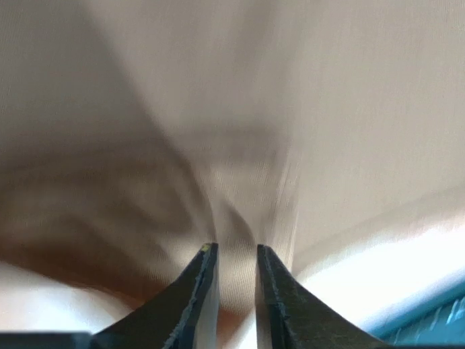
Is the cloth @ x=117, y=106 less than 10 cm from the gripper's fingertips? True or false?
true

